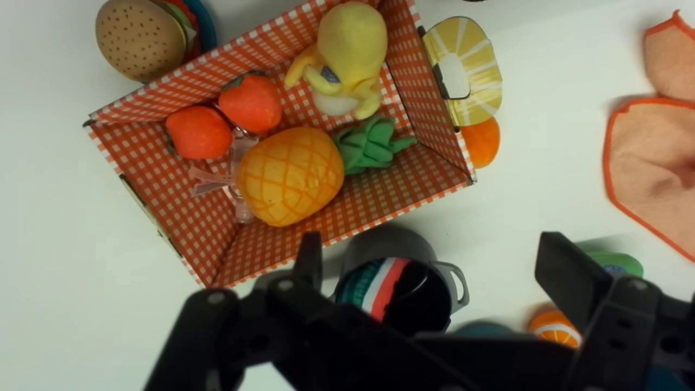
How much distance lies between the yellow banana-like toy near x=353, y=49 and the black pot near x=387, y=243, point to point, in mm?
approx 194mm

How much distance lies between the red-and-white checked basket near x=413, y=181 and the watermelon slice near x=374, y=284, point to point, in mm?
approx 102mm

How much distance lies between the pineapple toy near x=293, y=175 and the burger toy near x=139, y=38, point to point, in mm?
approx 158mm

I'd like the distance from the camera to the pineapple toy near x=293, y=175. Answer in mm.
Approximately 328mm.

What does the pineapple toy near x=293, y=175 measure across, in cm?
Approximately 9.3cm.

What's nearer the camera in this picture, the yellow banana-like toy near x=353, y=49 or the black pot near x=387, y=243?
The yellow banana-like toy.

